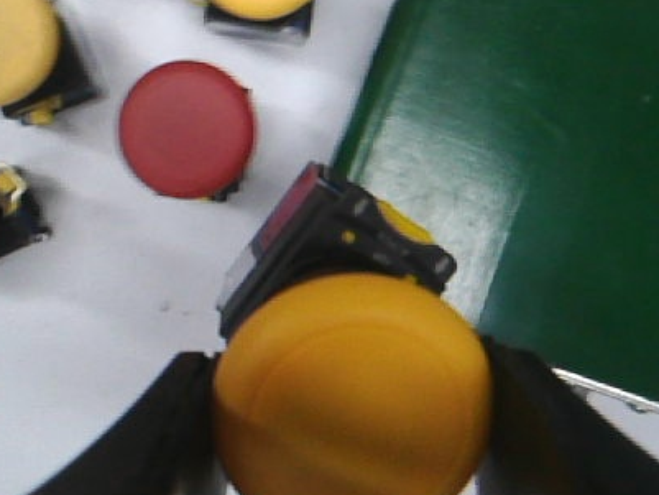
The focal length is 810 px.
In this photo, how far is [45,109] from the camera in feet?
0.86

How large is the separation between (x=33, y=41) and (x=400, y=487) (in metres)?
0.17

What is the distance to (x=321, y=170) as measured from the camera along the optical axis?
5.55 inches

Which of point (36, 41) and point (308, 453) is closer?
point (308, 453)

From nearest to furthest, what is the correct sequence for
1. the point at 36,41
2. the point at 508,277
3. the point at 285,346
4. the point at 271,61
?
the point at 285,346 < the point at 36,41 < the point at 508,277 < the point at 271,61

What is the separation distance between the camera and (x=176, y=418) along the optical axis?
9.2cm

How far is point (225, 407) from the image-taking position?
0.353ft

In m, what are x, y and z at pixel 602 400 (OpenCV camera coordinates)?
(0.108, 0.060, 0.322)

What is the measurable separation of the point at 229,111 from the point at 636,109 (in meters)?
0.12

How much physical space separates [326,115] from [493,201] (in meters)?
0.09

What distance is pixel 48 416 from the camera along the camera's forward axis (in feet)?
1.01

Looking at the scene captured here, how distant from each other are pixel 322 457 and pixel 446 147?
14.5cm

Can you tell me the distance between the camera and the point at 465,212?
240mm

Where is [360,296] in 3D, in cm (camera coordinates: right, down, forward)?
(0.4, 0.7, 11.0)

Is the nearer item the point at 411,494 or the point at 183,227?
the point at 411,494

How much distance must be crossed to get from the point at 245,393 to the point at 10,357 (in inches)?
8.86

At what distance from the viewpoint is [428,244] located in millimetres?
146

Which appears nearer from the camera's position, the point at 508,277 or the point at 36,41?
the point at 36,41

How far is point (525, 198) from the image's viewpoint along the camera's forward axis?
24.1cm

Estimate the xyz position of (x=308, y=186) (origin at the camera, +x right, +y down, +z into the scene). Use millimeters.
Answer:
(-4, -10, 139)

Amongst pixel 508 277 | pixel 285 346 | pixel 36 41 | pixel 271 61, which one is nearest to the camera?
pixel 285 346

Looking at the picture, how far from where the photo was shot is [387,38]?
24.0 centimetres
